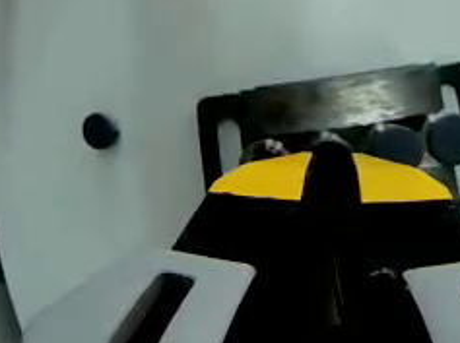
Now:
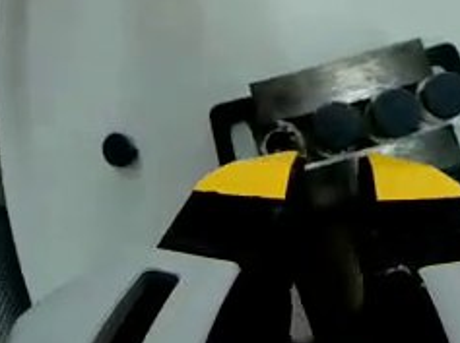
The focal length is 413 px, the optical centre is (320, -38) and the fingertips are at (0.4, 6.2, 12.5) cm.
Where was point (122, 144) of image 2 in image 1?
[103, 125]
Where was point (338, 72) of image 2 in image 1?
[341, 91]
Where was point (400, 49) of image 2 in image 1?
[411, 73]
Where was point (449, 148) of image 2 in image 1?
[445, 175]
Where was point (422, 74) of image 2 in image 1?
[430, 105]
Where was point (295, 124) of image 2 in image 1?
[285, 142]
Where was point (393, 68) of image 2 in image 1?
[400, 94]
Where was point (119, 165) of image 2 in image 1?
[99, 147]
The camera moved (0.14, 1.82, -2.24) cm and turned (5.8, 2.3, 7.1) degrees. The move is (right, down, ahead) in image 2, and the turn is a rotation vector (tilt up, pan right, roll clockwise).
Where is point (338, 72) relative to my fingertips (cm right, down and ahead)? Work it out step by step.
Match in image 1: (341, 91)
Lens distortion: small
Corrected for the turn = (341, 91) rotated by (-5.8, -2.3, -7.1) degrees = (344, 135)
Disparity in y = 135 - 72 = 63 px
Pixels from centre = 135 - (-38) = 173 px
Depth = (focal length · move down - pixels from centre · move ahead) / disparity = (413 · 1.82 - 173 · (-2.24)) / 63 = (751.66 - (-387.52)) / 63 = 1139.18 / 63 = 18.1 cm
Right of the camera ≈ 0.8 cm
Down from the camera ≈ 5.0 cm
From the fingertips = (right, down, depth) - fingertips = (0.8, 5.0, 18.1) - (0.4, 6.2, 12.5) = (0.4, -1.2, 5.6) cm
Is that point where the fingertips would close? no
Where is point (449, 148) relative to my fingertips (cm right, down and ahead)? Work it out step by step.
Match in image 1: (445, 175)
Lens distortion: too large to triangulate
Depth ≈ 15.5 cm
Right of the camera ≈ 5.4 cm
Down from the camera ≈ 7.8 cm
From the fingertips = (right, down, depth) - fingertips = (5.4, 7.8, 15.5) - (0.4, 6.2, 12.5) = (5.0, 1.6, 3.0) cm
Is that point where the fingertips would close? no
